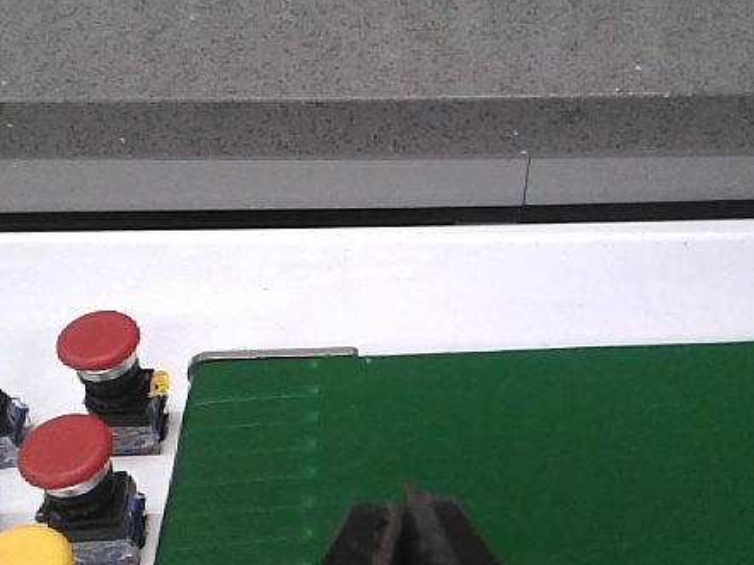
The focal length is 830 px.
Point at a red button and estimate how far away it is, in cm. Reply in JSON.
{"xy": [98, 340], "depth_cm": 39.3}
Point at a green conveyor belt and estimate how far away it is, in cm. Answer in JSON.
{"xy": [686, 495], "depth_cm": 33.3}
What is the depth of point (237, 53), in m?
0.536
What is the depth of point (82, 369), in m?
0.386
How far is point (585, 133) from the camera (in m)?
0.518
